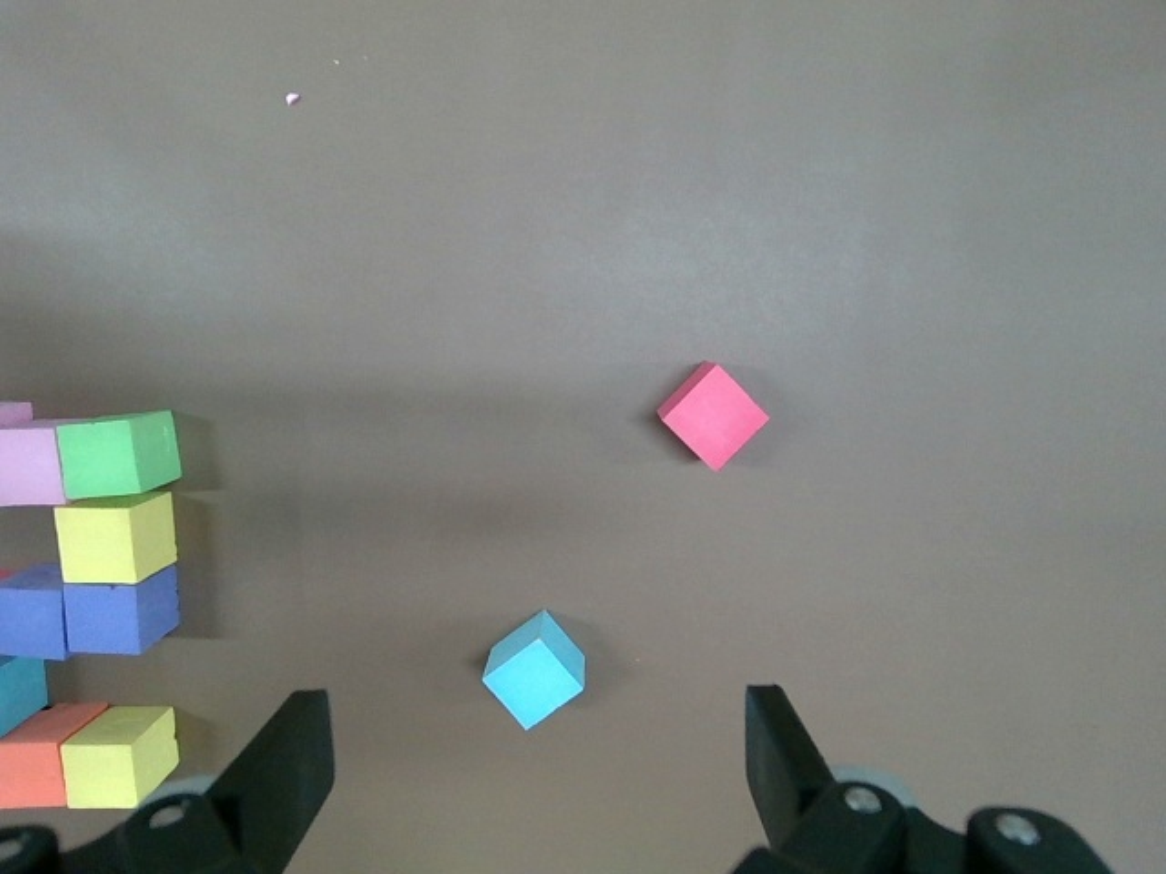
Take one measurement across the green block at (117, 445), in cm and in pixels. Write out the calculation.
Actual size: about 6.1 cm
Edge pixels: (114, 415), (124, 493)
Size in pixels = sqrt((124 - 114)^2 + (493 - 415)^2) = 79 px
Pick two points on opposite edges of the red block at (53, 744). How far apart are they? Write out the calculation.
Actual size: about 8.1 cm
Edge pixels: (53, 707), (53, 805)
Size in pixels = 805 - 707 = 98 px
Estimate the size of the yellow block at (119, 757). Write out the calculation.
Actual size: about 8.4 cm
Edge pixels: (119, 707), (119, 807)
Size in pixels = 807 - 707 = 100 px
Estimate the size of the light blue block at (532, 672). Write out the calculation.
Actual size: about 7.5 cm
Edge pixels: (500, 700), (570, 641)
Size in pixels = sqrt((570 - 500)^2 + (700 - 641)^2) = 92 px
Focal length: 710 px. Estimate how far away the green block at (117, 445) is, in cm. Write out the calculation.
Depth = focal length * actual size / size in pixels = 710 * 6.1 / 79 = 54.8 cm
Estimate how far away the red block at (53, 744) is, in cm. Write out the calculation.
Depth = focal length * actual size / size in pixels = 710 * 8.1 / 98 = 58.7 cm
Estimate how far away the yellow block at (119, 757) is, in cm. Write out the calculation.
Depth = focal length * actual size / size in pixels = 710 * 8.4 / 100 = 59.6 cm
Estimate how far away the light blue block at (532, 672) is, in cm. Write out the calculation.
Depth = focal length * actual size / size in pixels = 710 * 7.5 / 92 = 57.9 cm
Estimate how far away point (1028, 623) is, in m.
0.625
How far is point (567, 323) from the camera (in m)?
0.587
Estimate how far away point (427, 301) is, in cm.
58.5
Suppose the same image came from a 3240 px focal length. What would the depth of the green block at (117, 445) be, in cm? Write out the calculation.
Depth = focal length * actual size / size in pixels = 3240 * 6.1 / 79 = 250.2 cm
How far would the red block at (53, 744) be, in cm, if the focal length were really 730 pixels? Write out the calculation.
Depth = focal length * actual size / size in pixels = 730 * 8.1 / 98 = 60.3 cm
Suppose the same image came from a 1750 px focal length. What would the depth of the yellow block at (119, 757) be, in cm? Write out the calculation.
Depth = focal length * actual size / size in pixels = 1750 * 8.4 / 100 = 147.0 cm
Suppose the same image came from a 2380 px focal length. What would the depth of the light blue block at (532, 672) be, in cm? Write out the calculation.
Depth = focal length * actual size / size in pixels = 2380 * 7.5 / 92 = 194.0 cm
